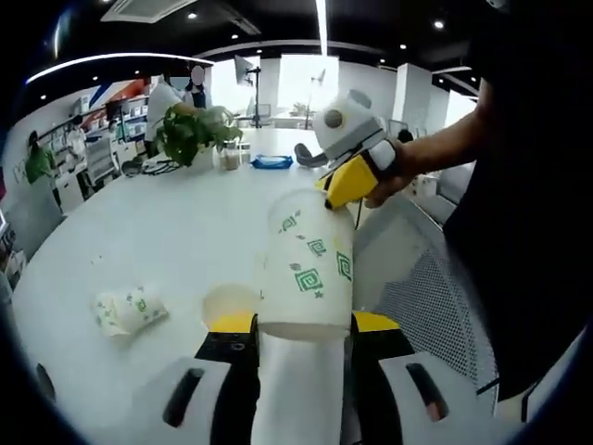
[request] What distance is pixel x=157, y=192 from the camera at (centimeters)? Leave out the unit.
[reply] 60.1
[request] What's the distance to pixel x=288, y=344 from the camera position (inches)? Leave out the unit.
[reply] 9.6
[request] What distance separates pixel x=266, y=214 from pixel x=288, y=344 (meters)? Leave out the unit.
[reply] 0.346
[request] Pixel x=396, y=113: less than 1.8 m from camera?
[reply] no
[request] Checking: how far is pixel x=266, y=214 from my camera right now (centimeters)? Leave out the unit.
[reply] 51.9
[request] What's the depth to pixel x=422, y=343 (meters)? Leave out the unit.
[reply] 0.178
